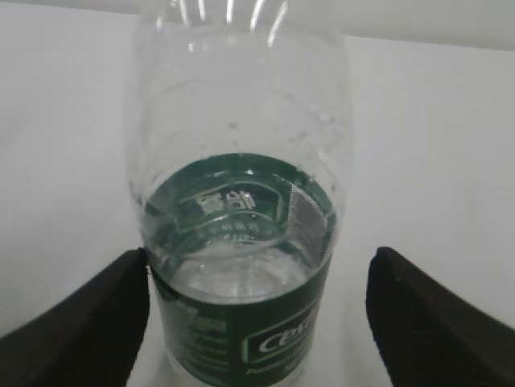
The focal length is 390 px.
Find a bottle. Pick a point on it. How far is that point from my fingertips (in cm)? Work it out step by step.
Where the fingertips would meet: at (255, 261), depth: about 12.1 cm
Bottle: at (238, 128), depth: about 28.5 cm
Forward = object depth - fingertip depth = 28.5 - 12.1 = 16.4 cm
Right of the fingertips: about -1.4 cm
Down from the fingertips: about -6.2 cm
Distance = sqrt(forward^2 + right^2 + down^2) = sqrt(16.4^2 + (-1.4)^2 + (-6.2)^2) = 17.6 cm
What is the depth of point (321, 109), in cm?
30.5
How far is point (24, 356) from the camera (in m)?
0.067
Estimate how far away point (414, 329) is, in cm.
8.9
